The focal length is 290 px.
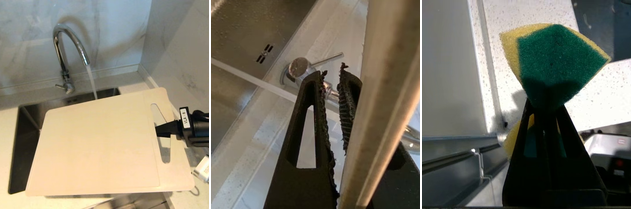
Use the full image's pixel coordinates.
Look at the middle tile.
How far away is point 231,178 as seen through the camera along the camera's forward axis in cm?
56.3

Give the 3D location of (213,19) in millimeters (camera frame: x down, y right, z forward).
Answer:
(-177, -213, 582)

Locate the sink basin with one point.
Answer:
(234, 77)

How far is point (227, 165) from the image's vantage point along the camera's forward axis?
1.762 ft

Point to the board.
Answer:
(402, 64)

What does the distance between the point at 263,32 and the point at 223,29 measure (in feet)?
0.272

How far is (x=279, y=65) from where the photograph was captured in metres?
0.560

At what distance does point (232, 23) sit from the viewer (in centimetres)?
58.0

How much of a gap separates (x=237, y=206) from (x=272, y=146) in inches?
5.15

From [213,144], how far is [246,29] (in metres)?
0.239

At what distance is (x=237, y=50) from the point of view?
0.558 meters

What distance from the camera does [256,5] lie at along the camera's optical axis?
0.596m

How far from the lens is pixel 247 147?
583 mm

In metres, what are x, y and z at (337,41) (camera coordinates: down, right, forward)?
(-0.147, 0.050, 0.664)

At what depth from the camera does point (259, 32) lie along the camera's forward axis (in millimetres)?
574
